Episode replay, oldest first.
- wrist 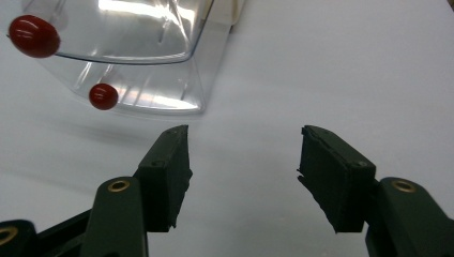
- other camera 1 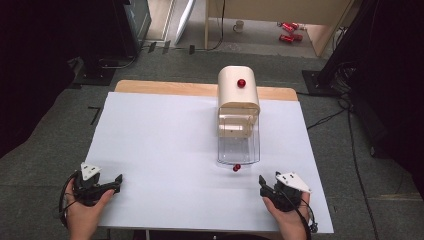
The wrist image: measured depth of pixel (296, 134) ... 168mm
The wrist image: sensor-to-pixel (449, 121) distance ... 169mm
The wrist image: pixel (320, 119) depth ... 175mm
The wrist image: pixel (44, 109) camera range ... 189mm
